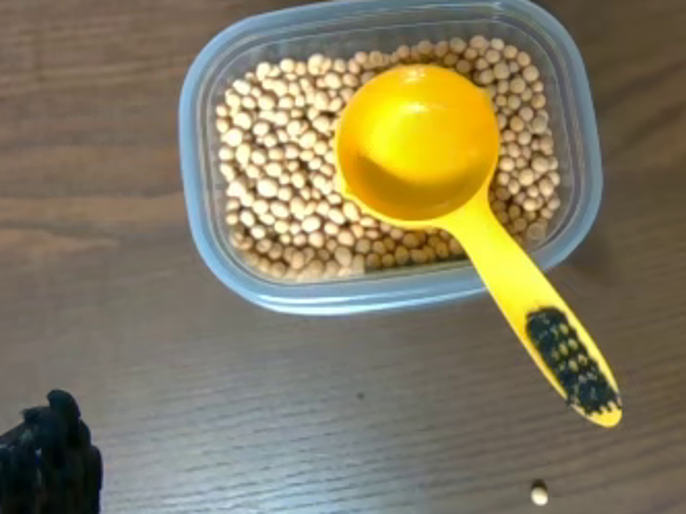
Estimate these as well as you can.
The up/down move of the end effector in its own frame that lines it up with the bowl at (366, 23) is 26mm up.
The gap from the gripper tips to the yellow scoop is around 186mm.
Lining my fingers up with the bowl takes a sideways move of 18mm left.
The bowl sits 268mm from the camera.
